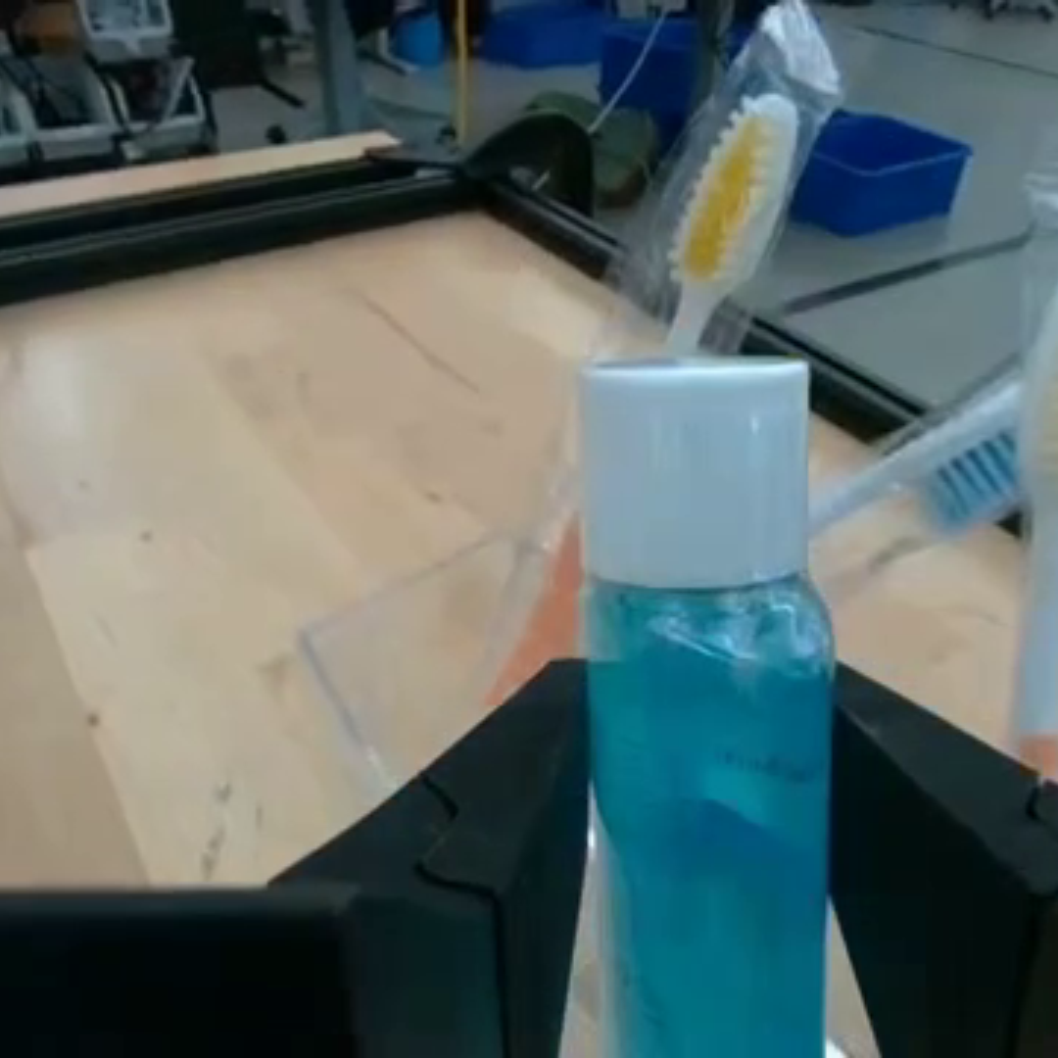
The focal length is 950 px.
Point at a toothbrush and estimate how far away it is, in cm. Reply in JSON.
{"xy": [736, 201], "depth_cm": 14.3}
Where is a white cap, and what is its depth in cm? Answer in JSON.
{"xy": [692, 456], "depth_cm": 8.6}
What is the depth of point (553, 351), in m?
0.452
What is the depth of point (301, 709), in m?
0.276
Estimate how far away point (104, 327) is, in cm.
45.3
